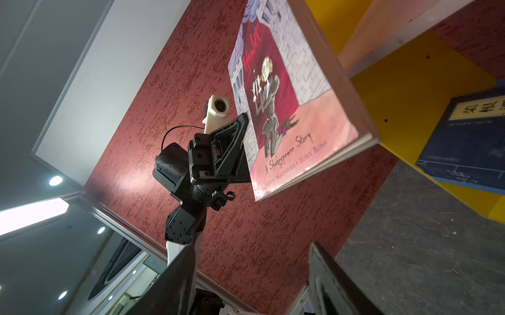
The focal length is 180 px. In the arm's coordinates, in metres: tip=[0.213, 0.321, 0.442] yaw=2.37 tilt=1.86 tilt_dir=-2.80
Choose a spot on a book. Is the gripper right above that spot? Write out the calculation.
Book: at (311, 126)
Spot straight below the gripper: below the picture
Error right in the picture: about 0.082 m
Error up in the picture: about 0.024 m
Picture right, in the arm's axes = (cos(yaw), sin(yaw)) = (cos(2.37), sin(2.37)) = (-0.717, 0.697)
Picture up, in the arm's axes = (-sin(yaw), cos(yaw)) = (-0.697, -0.717)
Move = error right * picture right + error up * picture up = 0.082 * (-0.717, 0.697) + 0.024 * (-0.697, -0.717) = (-0.076, 0.040) m
Target = tip + move = (0.213, 0.321) + (-0.076, 0.040) = (0.137, 0.361) m
Distance to move = sqrt((-0.076)^2 + 0.040^2) = 0.086 m
Lined up (within 0.02 m)? 0.086 >= 0.02, so no
